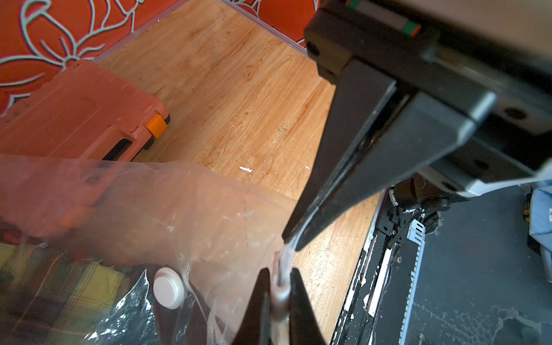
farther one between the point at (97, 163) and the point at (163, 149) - The point at (163, 149).
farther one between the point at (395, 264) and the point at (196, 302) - The point at (395, 264).
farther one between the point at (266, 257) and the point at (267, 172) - The point at (267, 172).
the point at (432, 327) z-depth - 38.1 centimetres.
